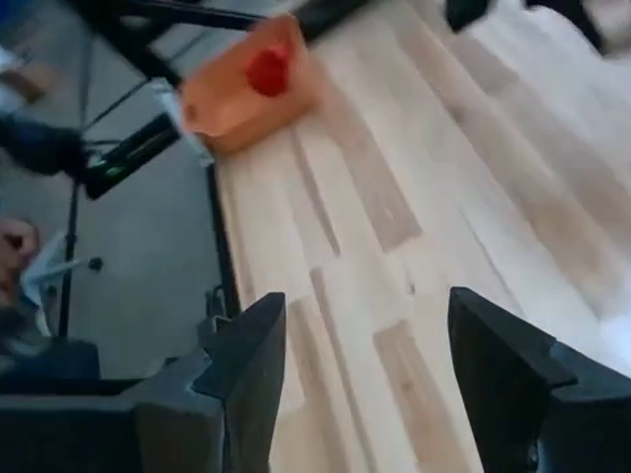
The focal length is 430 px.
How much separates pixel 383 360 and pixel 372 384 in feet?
0.080

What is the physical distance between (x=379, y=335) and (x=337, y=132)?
0.287m

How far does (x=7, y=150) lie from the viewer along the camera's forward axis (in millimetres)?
694

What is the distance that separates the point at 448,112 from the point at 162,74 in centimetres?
44.5

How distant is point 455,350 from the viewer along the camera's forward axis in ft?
0.318

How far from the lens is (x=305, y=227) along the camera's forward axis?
1.733ft

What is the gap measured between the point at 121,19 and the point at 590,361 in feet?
2.269

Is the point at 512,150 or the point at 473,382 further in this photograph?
the point at 512,150

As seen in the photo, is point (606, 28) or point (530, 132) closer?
point (606, 28)

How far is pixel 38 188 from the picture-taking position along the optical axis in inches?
119.41

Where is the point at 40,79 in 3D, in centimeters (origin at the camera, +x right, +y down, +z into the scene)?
(-256.0, -146.0, 390.9)

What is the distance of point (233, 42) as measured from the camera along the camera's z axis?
660mm

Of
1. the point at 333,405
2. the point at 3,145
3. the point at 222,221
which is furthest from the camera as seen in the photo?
the point at 3,145

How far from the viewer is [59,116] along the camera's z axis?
137.72 inches

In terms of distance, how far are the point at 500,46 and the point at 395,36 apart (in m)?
0.156

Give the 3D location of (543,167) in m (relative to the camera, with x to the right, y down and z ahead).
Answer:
(0.222, -0.067, 0.412)

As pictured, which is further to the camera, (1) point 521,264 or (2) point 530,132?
(2) point 530,132

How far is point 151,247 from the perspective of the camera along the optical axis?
211.5cm

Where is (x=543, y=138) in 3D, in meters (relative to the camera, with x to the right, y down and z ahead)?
(0.229, -0.098, 0.425)

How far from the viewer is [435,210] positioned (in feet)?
1.475

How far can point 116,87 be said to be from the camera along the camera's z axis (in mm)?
3178

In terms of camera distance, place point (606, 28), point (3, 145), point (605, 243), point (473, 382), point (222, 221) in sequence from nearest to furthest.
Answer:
1. point (473, 382)
2. point (606, 28)
3. point (605, 243)
4. point (222, 221)
5. point (3, 145)

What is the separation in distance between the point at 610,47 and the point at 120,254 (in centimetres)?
229.7
